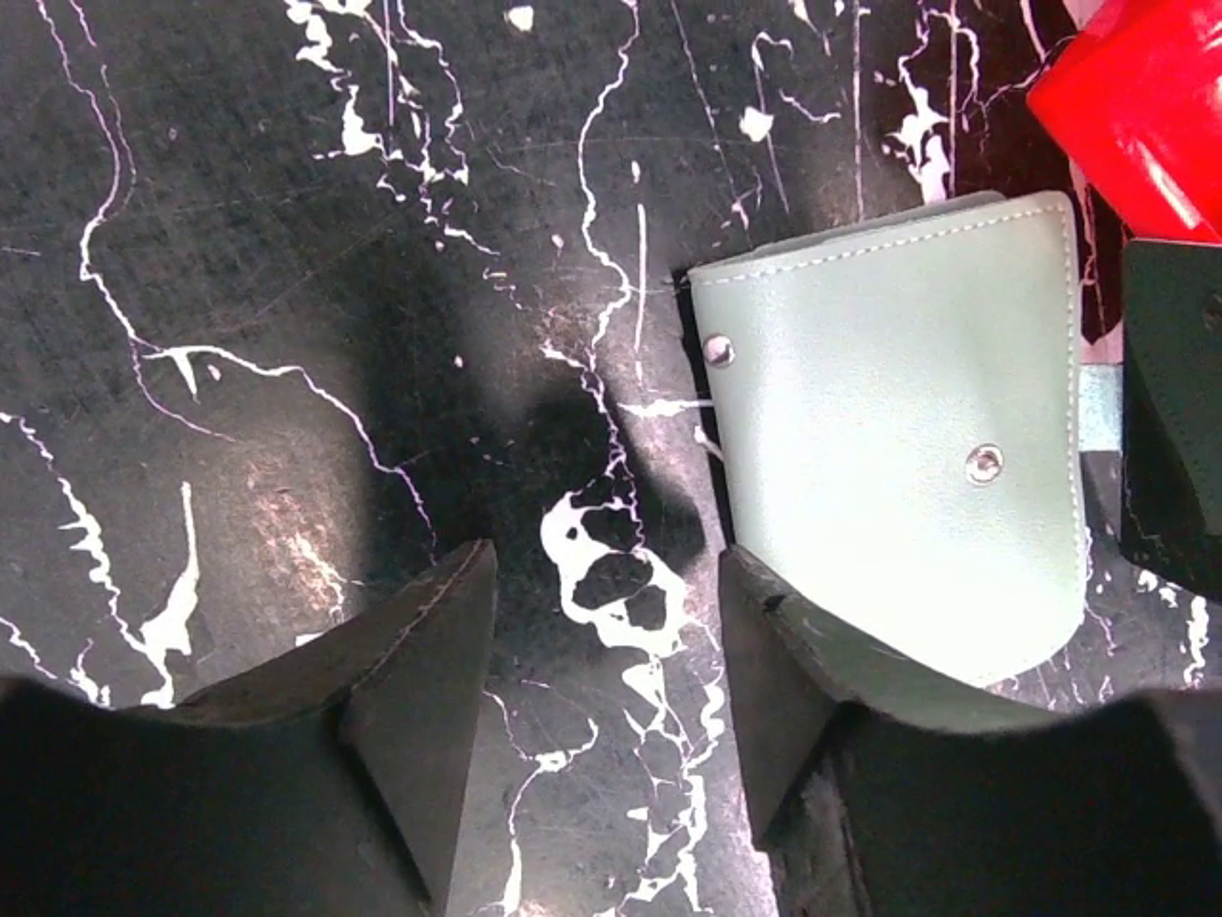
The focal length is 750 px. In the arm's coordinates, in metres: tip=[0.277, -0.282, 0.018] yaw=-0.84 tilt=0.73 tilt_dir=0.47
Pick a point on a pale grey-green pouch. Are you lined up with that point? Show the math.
Pale grey-green pouch: at (898, 390)
Spot straight below the gripper: (595, 551)
Gap right in the picture ~ 0.059 m
Gap up in the picture ~ 0.034 m
Picture right, in the arm's axes = (cos(yaw), sin(yaw)) = (cos(-0.84), sin(-0.84)) = (0.667, -0.745)
Picture up, in the arm's axes = (-sin(yaw), cos(yaw)) = (0.745, 0.667)
Move = gap right * picture right + gap up * picture up = 0.059 * (0.667, -0.745) + 0.034 * (0.745, 0.667) = (0.065, -0.021) m
Goal = tip + move = (0.277, -0.282) + (0.065, -0.021) = (0.342, -0.303) m
Length of the move = sqrt(0.065**2 + (-0.021)**2) = 0.068 m
Lined up (within 0.02 m)? 0.068 >= 0.02, so no
